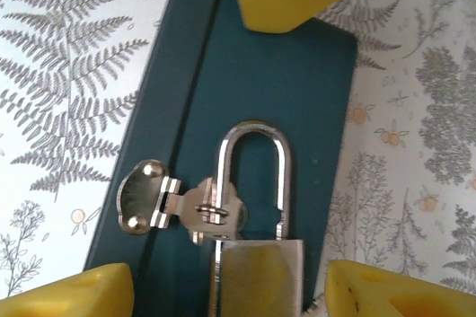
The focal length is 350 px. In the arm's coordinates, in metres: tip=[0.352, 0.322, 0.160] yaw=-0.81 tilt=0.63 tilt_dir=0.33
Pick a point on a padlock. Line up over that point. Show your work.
Padlock: at (255, 297)
Where the gripper would land: (225, 275)
Gap right in the picture ≈ 0.009 m
Gap up in the picture ≈ -0.007 m
Picture right, in the arm's axes = (cos(yaw), sin(yaw)) = (cos(-0.81), sin(-0.81)) = (0.689, -0.724)
Picture up, in the arm's axes = (-sin(yaw), cos(yaw)) = (0.724, 0.689)
Move = gap right × picture right + gap up × picture up = 0.009 × (0.689, -0.724) + (-0.007) × (0.724, 0.689) = (0.001, -0.011) m
New position = tip + move = (0.352, 0.322) + (0.001, -0.011) = (0.353, 0.311) m
Length of the move = √(0.001² + (-0.011)²) = 0.011 m
Lined up before the move (within 0.02 m)? 0.011 < 0.02, so yes
